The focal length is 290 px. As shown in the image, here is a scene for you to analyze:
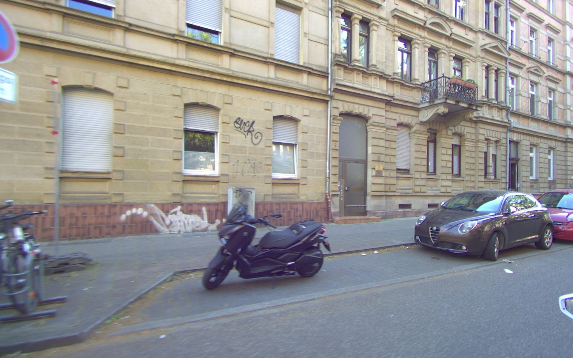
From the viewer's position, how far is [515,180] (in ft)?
57.9

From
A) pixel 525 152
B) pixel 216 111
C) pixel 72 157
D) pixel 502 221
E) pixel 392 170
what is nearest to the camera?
pixel 502 221

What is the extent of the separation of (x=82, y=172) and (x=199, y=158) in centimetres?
299

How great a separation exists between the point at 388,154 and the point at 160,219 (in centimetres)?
913

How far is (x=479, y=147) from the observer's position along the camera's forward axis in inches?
605

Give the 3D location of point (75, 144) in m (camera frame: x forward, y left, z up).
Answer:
(7.45, 5.41, 0.89)

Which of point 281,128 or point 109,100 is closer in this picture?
point 109,100

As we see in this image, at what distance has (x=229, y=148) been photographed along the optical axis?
30.0 feet

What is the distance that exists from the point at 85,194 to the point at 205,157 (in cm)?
324

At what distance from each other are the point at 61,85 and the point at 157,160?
2.80m

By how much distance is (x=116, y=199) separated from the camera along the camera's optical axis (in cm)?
766

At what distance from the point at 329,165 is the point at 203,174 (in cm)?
452

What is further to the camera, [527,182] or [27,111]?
[527,182]

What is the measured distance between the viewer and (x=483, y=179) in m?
15.8

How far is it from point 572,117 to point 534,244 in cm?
2079

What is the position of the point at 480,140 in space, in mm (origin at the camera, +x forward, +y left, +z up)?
(15360, -10005, 2042)

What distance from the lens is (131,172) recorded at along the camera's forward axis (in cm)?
787

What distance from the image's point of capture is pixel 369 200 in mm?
11710

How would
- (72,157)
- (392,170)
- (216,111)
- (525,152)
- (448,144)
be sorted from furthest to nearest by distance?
(525,152), (448,144), (392,170), (216,111), (72,157)

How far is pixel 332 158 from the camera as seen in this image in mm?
10775

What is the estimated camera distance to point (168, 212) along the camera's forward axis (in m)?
8.17

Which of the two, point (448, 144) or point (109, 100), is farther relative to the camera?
point (448, 144)

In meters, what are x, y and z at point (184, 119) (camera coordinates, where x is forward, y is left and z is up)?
(8.70, 3.09, 1.77)
